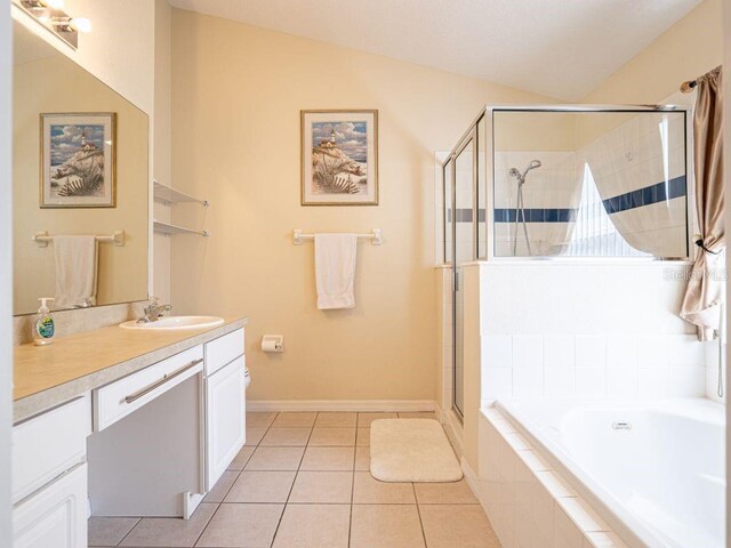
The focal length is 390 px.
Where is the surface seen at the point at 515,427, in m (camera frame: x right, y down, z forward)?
(0.57, 0.58, 1.46)

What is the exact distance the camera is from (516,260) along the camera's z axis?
1734 millimetres

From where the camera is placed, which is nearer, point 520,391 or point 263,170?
point 520,391

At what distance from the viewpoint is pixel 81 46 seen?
1.62 meters

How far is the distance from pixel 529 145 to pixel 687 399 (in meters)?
1.35

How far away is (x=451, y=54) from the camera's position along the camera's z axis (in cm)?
265

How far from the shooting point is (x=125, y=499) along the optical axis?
1656 millimetres

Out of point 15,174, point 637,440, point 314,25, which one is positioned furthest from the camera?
point 314,25

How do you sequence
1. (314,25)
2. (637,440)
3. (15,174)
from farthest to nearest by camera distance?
(314,25) > (637,440) > (15,174)

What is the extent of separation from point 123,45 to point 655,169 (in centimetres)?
265

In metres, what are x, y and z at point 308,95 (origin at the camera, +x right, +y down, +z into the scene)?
(-0.42, -1.32, 2.86)

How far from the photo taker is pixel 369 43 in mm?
2738

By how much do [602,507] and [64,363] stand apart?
143 cm

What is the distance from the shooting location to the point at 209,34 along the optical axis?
2828 mm

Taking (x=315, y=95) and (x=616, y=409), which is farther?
(x=315, y=95)

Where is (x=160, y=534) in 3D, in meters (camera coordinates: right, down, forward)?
(-0.82, 1.04, 1.55)

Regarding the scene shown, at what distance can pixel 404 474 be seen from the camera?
197 centimetres

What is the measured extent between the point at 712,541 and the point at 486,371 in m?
0.88

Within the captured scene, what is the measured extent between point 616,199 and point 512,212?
52 cm

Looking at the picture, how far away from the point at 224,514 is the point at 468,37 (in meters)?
2.92

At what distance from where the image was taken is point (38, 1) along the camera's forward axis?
1.39 metres

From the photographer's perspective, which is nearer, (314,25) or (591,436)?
(591,436)

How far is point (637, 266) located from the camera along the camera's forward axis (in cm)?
173
